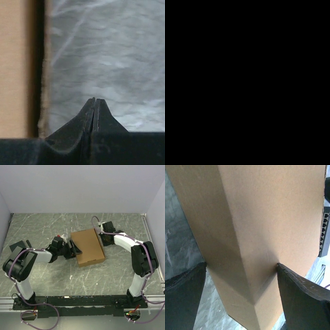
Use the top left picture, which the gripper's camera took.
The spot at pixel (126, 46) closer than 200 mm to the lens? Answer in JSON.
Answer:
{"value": true}
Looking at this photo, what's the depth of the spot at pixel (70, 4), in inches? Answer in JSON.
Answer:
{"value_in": 6.3}
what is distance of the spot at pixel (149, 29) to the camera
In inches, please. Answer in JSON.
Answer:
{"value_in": 6.5}
